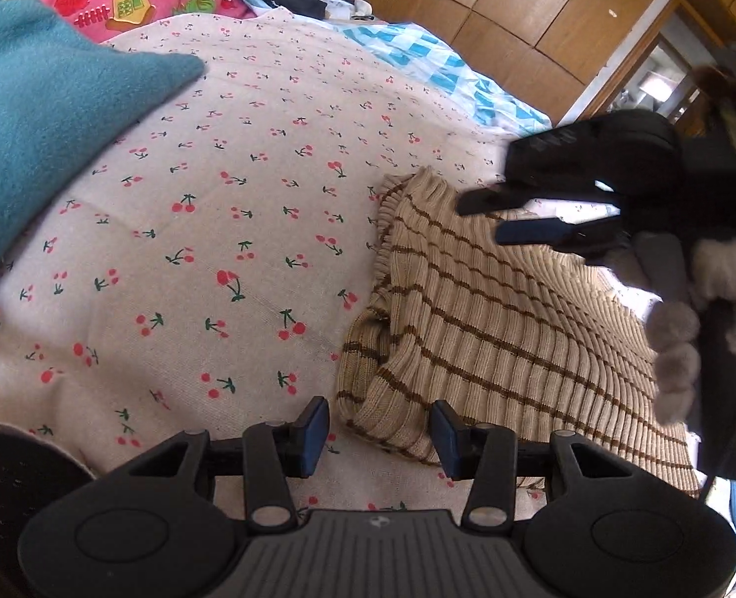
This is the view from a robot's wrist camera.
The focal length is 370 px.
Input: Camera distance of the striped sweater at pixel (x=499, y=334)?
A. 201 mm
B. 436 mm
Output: A
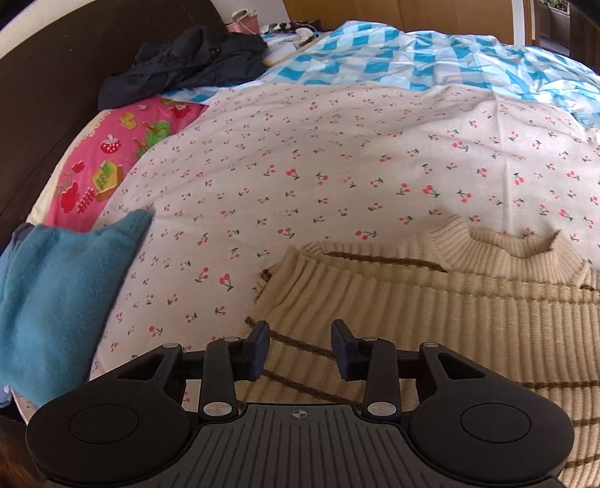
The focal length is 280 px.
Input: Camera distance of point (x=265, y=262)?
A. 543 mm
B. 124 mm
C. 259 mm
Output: C
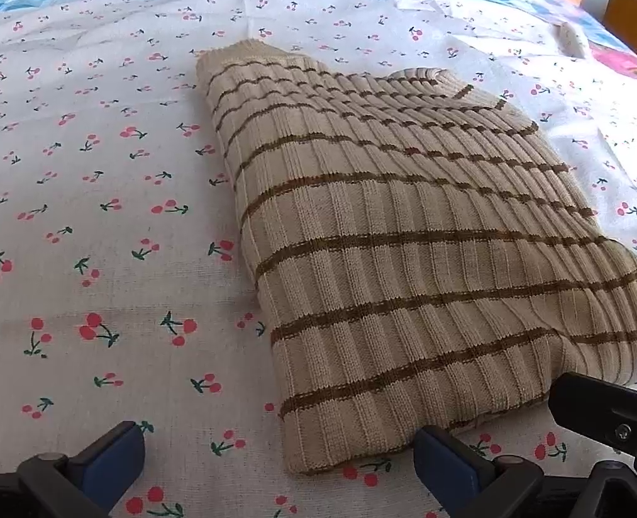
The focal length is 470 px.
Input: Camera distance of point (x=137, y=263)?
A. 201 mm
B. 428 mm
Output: A
